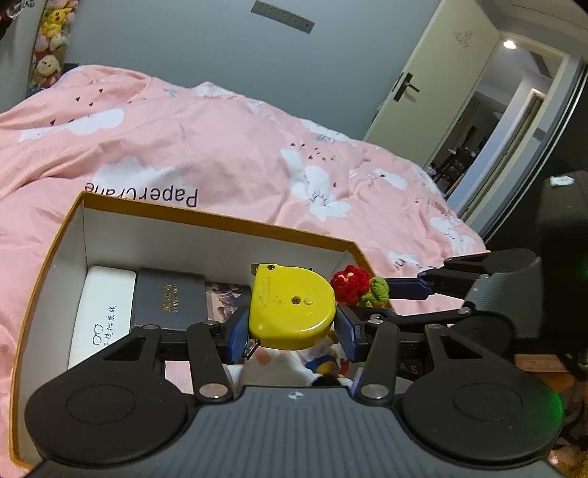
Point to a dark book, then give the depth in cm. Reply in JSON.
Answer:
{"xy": [167, 298], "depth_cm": 24.0}

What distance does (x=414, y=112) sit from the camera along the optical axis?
191.7cm

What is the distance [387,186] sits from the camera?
2.749 ft

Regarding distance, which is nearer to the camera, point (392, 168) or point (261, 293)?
point (261, 293)

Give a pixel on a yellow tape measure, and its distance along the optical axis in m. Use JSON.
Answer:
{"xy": [290, 307], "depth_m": 0.142}

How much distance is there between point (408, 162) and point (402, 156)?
1.145 metres

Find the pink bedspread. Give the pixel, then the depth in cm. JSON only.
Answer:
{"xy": [220, 139], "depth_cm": 38.7}

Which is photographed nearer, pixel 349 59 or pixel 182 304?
pixel 182 304

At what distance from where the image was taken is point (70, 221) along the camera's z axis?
159 millimetres

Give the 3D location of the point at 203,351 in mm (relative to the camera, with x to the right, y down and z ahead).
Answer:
(-32, 33, 79)

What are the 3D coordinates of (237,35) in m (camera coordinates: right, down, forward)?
(-0.414, -1.332, 1.321)

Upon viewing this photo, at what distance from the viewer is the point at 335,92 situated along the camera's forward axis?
175.0 cm

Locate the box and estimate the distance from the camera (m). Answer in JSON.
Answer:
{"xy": [220, 220], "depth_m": 0.244}

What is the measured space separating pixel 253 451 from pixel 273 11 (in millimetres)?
1974

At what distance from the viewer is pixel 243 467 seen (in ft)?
0.124

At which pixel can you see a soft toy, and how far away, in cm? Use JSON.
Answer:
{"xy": [323, 361], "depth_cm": 23.4}

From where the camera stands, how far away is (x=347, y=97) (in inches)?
70.71

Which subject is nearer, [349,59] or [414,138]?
[349,59]

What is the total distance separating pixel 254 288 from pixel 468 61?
8.884 feet

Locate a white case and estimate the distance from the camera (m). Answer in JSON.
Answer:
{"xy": [100, 313], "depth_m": 0.194}

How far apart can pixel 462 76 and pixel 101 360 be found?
8.961 feet

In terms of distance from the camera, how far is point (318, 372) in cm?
22.1

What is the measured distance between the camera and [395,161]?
3.645 feet
